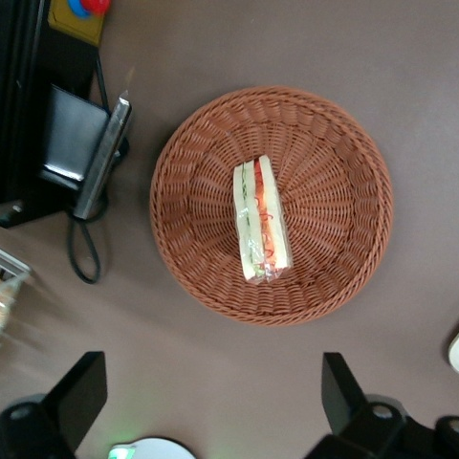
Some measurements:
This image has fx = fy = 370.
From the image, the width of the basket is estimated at eleven inches.
